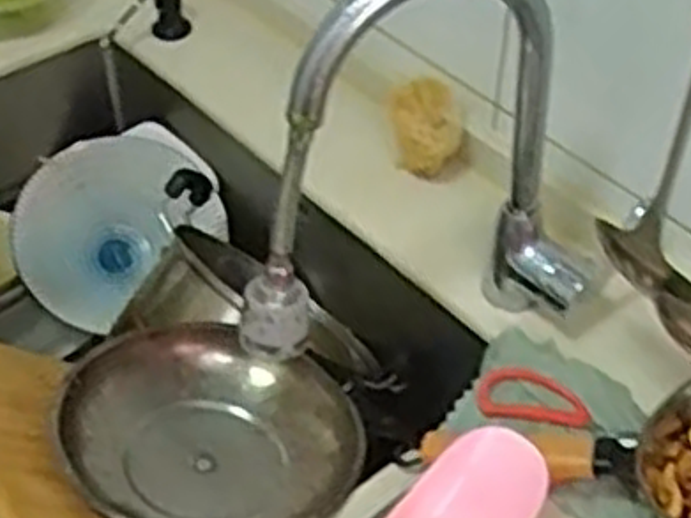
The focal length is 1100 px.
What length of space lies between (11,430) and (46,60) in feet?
1.73

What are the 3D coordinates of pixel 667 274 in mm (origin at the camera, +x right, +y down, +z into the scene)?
(205, 10, 692)

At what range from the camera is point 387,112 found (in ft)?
3.31

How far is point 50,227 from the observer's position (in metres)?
1.14

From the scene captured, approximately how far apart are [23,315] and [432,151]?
1.468 ft

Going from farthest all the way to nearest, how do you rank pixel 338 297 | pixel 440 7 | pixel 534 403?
pixel 338 297 → pixel 440 7 → pixel 534 403

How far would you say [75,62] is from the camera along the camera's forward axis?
1208 millimetres

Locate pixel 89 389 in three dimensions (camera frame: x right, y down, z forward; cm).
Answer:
(-19.1, 9.8, 84.0)

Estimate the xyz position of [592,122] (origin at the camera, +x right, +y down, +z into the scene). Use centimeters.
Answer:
(20.9, -11.5, 92.0)

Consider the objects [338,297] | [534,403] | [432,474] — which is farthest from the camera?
[338,297]

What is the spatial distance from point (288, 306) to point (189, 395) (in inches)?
5.60

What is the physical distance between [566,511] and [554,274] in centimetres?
18.7

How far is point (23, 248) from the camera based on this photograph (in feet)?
3.67

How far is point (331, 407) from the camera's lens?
84.1 cm

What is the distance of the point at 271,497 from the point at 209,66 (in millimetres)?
579

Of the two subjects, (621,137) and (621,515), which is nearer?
(621,515)

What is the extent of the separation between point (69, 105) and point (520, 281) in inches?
22.93

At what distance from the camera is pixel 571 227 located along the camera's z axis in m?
0.92

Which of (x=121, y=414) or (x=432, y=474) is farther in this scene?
(x=121, y=414)

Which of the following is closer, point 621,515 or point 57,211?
point 621,515

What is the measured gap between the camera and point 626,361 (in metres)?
0.91

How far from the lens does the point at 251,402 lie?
2.863 ft

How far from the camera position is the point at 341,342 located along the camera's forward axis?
1148 millimetres
